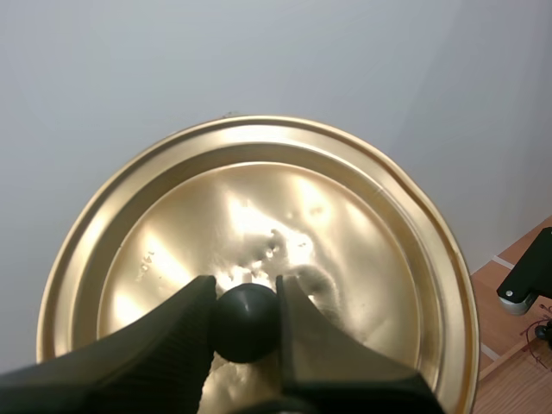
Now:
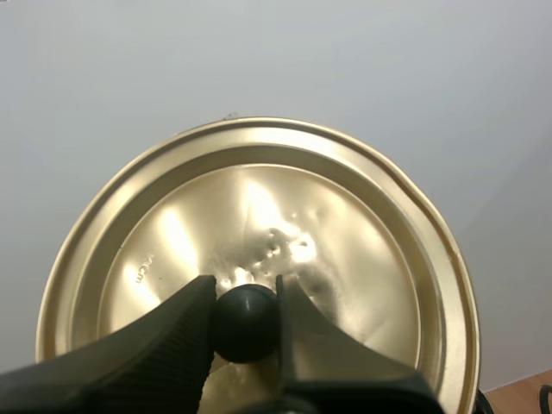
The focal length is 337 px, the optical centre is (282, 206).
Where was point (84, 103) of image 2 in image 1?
out of view
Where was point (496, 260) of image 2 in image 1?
[428, 168]
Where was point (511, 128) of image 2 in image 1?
[419, 18]
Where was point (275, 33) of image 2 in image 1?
out of view
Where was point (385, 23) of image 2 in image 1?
out of view
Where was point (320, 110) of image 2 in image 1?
[194, 25]
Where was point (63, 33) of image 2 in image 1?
out of view
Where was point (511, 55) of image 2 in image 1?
out of view
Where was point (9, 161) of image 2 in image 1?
out of view
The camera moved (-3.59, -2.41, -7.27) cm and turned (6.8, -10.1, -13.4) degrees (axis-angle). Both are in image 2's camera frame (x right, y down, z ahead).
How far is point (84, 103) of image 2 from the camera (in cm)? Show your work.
Same point in image 1: out of view, so can't triangulate
Estimated depth ≈ 37.7 cm
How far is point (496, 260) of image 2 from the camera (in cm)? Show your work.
Same point in image 1: (428, 168)
Lens distortion: small
Without the rotation = (428, 168) rotated by (-6.8, 10.1, 13.4) degrees = (505, 252)
Shift in x = 505 − 496 = 9 px, too small to triangulate
Estimated depth ≈ 53.9 cm
